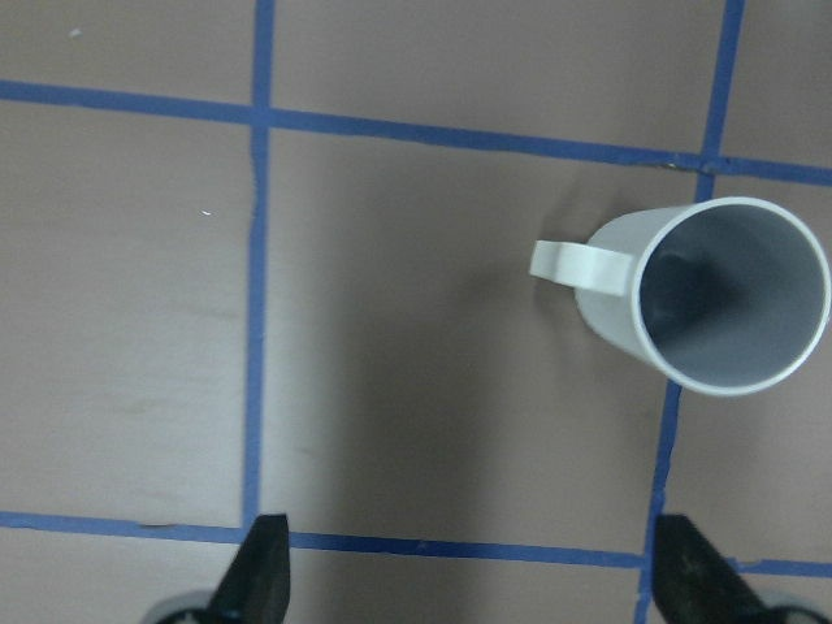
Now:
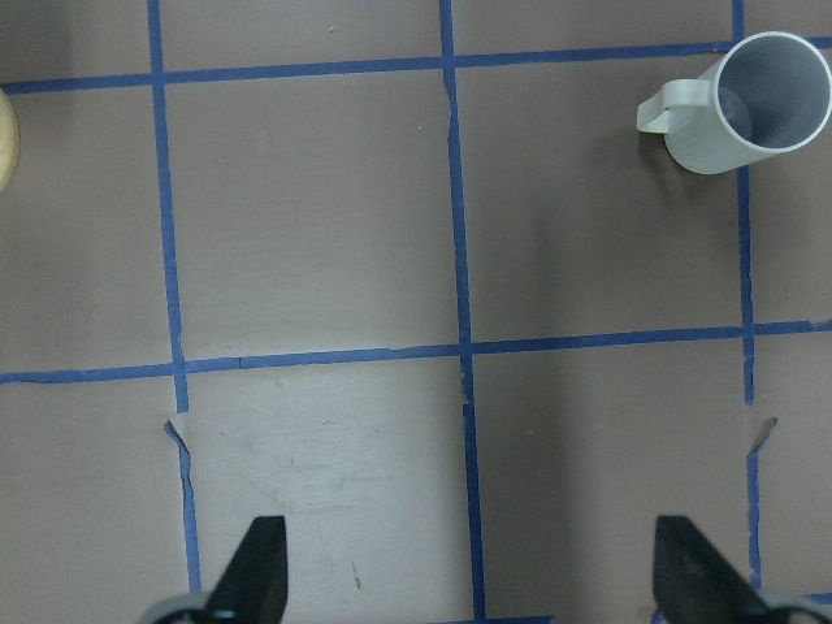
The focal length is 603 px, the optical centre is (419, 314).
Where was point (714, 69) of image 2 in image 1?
[646, 237]
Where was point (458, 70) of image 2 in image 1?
[274, 132]
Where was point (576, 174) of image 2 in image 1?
[438, 316]
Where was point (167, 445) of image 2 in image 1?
out of view
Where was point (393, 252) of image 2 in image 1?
[151, 391]
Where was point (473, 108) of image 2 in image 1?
[294, 195]
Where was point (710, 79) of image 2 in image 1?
[634, 255]
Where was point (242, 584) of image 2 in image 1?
on the gripper
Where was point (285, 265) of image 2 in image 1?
out of view
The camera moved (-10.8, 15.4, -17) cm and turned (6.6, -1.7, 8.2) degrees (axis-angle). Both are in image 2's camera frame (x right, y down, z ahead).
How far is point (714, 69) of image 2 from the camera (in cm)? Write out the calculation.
In image 1: (646, 237)
Lens distortion: small
Corrected for the turn = (646, 237) rotated by (-6.6, 1.7, -8.2) degrees = (656, 273)
Disparity in y = 273 - 69 = 204 px
Pixels from centre = 273 - 314 = -41 px
Depth = (focal length * move down - pixels from centre * move ahead) / disparity = (603 * 15.4 - (-41) * (-17)) / 204 = (9286.2 - 697) / 204 = 8589.2 / 204 = 42.1 cm
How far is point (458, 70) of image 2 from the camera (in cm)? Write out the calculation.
In image 1: (274, 132)
Lens distortion: small
Corrected for the turn = (274, 132) rotated by (-6.6, 1.7, -8.2) degrees = (277, 227)
Disparity in x = 277 - 458 = -181 px
Pixels from centre = 277 - 419 = -142 px
Depth = (focal length * move right - pixels from centre * move ahead) / disparity = (603 * (-10.8) - (-142) * (-17)) / (-181) = (-6512.4 - 2414) / (-181) = -8926.4 / (-181) = 49.3 cm
